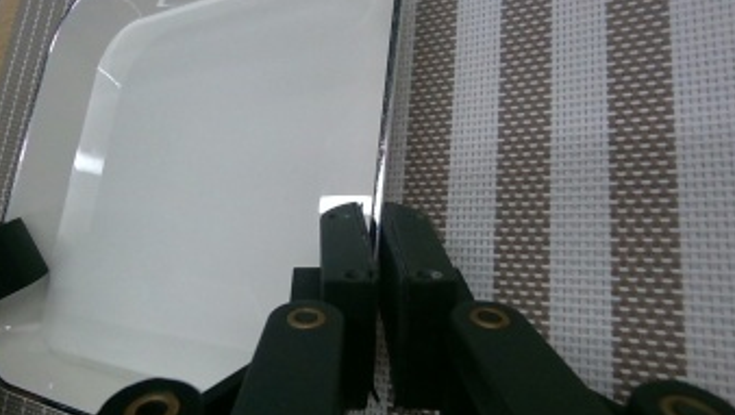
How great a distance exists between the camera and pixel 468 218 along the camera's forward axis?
0.11 m

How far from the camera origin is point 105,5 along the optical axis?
0.596 ft

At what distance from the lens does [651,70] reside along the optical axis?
0.339 ft

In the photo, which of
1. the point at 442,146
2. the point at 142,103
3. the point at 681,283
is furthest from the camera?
the point at 142,103

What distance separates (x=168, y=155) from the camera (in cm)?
16.0

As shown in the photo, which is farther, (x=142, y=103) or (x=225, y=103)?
(x=142, y=103)

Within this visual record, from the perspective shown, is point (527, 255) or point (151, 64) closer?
point (527, 255)

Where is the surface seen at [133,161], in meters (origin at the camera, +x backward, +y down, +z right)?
(-0.167, -0.017, -0.085)

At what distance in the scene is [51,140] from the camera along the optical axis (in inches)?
6.87

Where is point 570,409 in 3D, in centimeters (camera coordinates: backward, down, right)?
(-5.1, 2.1, 2.1)

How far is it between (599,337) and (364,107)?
7.2cm

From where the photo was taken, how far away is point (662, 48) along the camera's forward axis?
0.339 ft

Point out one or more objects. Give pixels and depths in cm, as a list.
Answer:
- plate (220, 151): 14.6 cm

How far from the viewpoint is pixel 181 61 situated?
6.67 inches

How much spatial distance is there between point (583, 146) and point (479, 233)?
29mm

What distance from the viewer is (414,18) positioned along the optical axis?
131 mm

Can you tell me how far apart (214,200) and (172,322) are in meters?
0.04

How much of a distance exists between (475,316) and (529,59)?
2.86 inches
